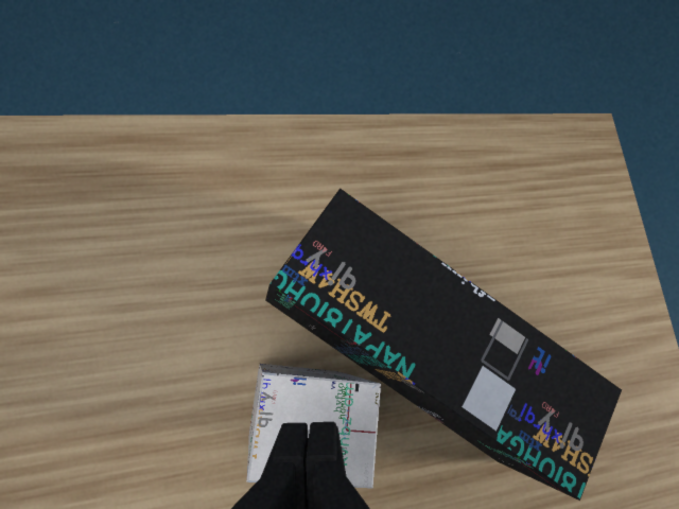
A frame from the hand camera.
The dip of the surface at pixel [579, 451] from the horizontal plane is 0°.
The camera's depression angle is 73°.
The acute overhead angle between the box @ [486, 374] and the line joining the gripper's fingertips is 35°.
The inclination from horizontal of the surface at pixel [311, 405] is 0°.
